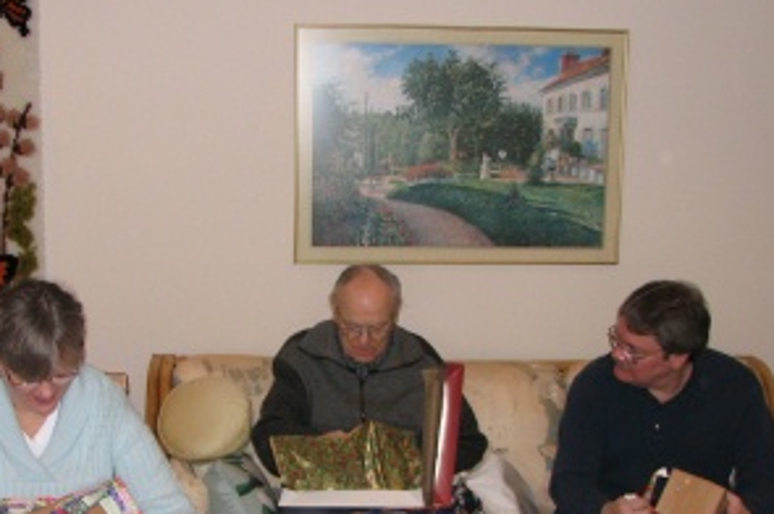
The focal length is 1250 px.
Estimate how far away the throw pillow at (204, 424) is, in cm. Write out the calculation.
Opposite edges: (157, 418), (251, 418)
True size ≈ 23.5 cm
Size in pixels = 251 − 157 = 94 px
Distance from the camera = focal length × true size ÷ size in pixels = 1250 × 23.5 ÷ 94 = 312.5 cm
